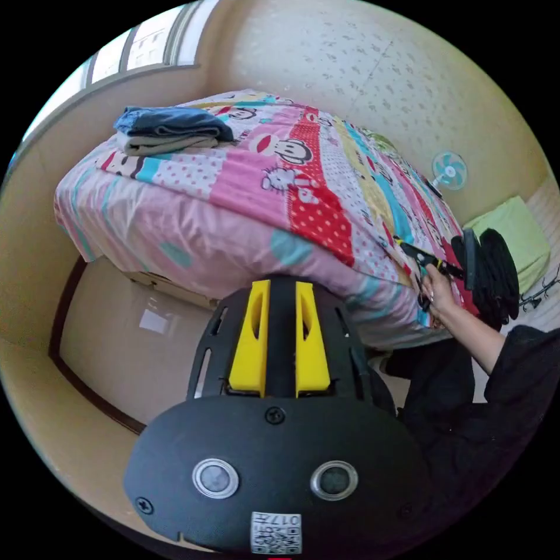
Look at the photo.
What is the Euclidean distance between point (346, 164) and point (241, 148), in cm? 29
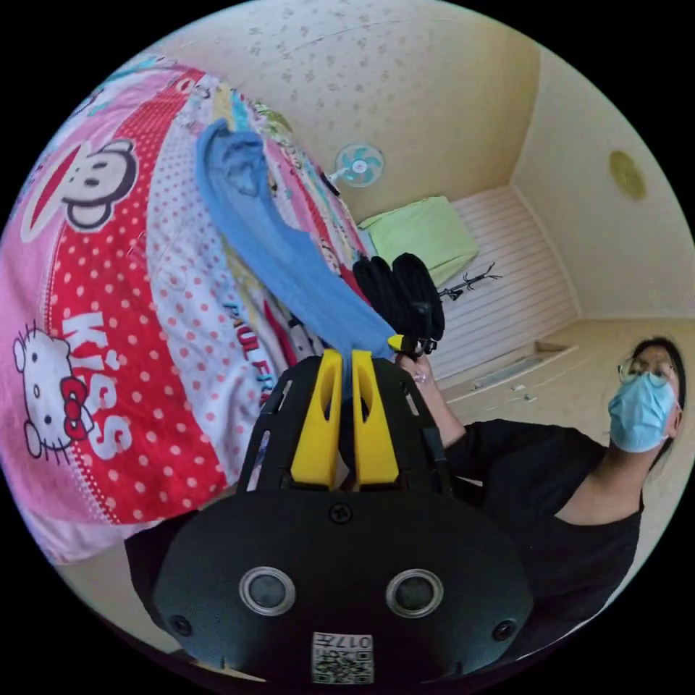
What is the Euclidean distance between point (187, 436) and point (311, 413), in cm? 12
